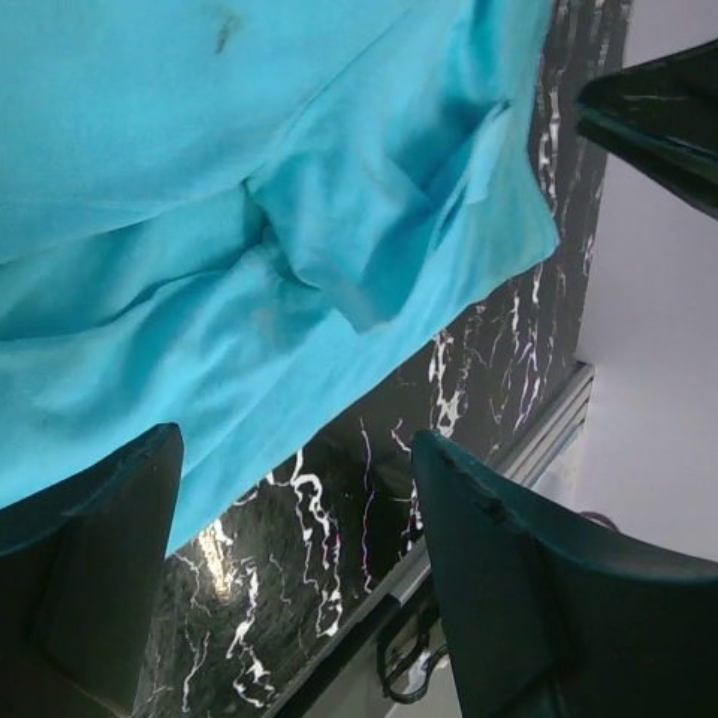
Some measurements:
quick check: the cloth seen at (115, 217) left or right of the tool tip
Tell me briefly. The cloth seen at (115, 217) lies to the gripper's left.
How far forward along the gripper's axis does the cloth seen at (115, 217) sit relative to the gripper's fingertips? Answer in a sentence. Ignoring sideways offset, the cloth seen at (115, 217) is ahead of the fingertips along the gripper's pointing direction by 5.3 centimeters.
